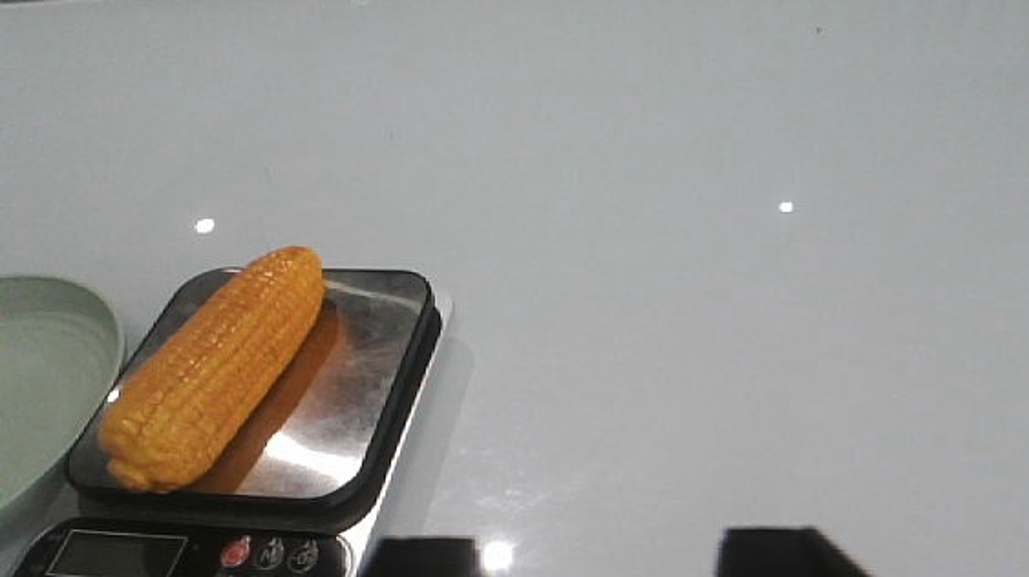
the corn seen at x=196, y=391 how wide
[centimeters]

4.4

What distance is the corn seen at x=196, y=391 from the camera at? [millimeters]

360

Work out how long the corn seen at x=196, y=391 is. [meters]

0.126

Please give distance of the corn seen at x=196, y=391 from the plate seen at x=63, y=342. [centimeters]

18.5

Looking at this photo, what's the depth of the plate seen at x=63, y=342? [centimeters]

49.2

